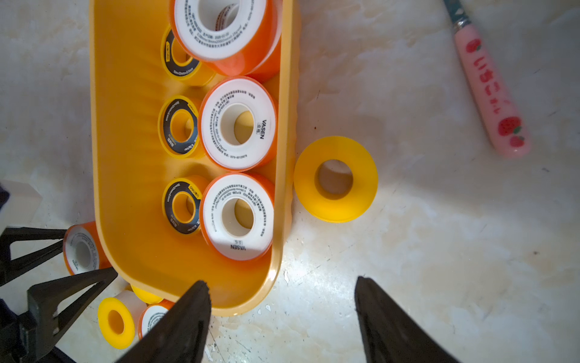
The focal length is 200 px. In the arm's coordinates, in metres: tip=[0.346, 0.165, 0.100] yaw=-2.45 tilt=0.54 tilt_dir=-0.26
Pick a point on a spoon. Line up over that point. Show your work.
Spoon: at (489, 103)
Spot straight below the gripper: (318, 235)
Offset right in the picture ≈ 0.109 m
Offset up in the picture ≈ 0.093 m
Picture right, in the arm's axes = (cos(yaw), sin(yaw)) = (cos(-2.45), sin(-2.45)) = (-0.770, -0.638)
Picture up, in the arm's axes = (-sin(yaw), cos(yaw)) = (0.638, -0.770)
Move = offset right * picture right + offset up * picture up = 0.109 * (-0.770, -0.638) + 0.093 * (0.638, -0.770) = (-0.025, -0.141) m
New position = tip + move = (0.346, 0.165) + (-0.025, -0.141) = (0.321, 0.024) m
Distance to move = sqrt((-0.025)^2 + (-0.141)^2) = 0.143 m
Already lined up (within 0.02 m)? 0.143 >= 0.02, so no
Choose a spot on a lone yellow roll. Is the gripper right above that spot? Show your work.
Lone yellow roll: at (335, 179)
Spot straight below the gripper: (318, 235)
Offset right in the picture ≈ 0.015 m
Offset up in the picture ≈ 0.046 m
Picture right, in the arm's axes = (cos(yaw), sin(yaw)) = (cos(-2.45), sin(-2.45)) = (-0.770, -0.638)
Picture up, in the arm's axes = (-sin(yaw), cos(yaw)) = (0.638, -0.770)
Move = offset right * picture right + offset up * picture up = 0.015 * (-0.770, -0.638) + 0.046 * (0.638, -0.770) = (0.018, -0.045) m
New position = tip + move = (0.346, 0.165) + (0.018, -0.045) = (0.364, 0.120) m
Distance to move = sqrt(0.018^2 + (-0.045)^2) = 0.048 m
Lined up (within 0.02 m)? 0.048 >= 0.02, so no
